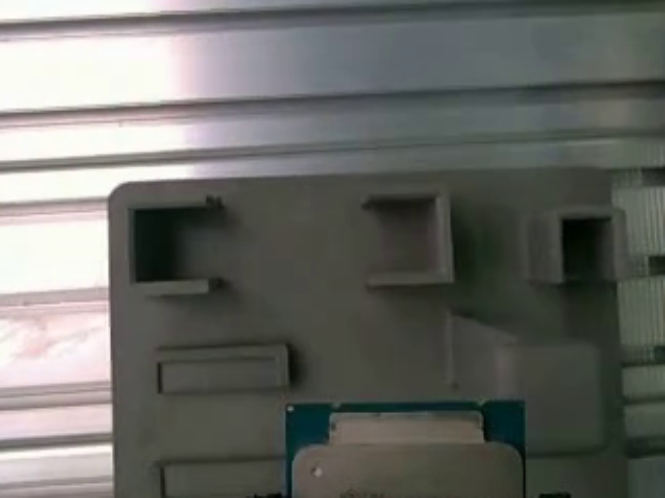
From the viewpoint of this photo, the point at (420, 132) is 36.4 centimetres away.
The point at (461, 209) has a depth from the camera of 35.8 centimetres.
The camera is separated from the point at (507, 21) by 36.4 centimetres.
